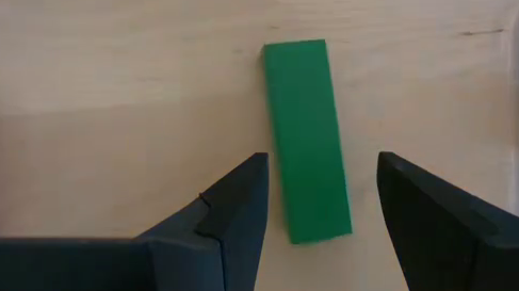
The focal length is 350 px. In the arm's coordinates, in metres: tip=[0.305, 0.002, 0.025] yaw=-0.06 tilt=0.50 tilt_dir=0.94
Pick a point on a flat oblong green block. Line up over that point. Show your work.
Flat oblong green block: pixel (307, 140)
Where the gripper would land: (308, 166)
Gap right in the image ≈ -0.001 m
Gap up in the image ≈ 0.009 m
Image right, in the arm's axes = (cos(yaw), sin(yaw)) = (cos(-0.06), sin(-0.06)) = (0.998, -0.060)
Image up, in the arm's axes = (-sin(yaw), cos(yaw)) = (0.060, 0.998)
Move = gap right × image right + gap up × image up = -0.001 × (0.998, -0.060) + 0.009 × (0.060, 0.998) = (0.000, 0.009) m
Target = tip + move = (0.305, 0.002) + (0.000, 0.009) = (0.305, 0.011) m
Distance to move = √(0.000² + 0.009²) = 0.009 m
Lined up to begin with (within 0.02 m)? 0.009 < 0.02, so yes
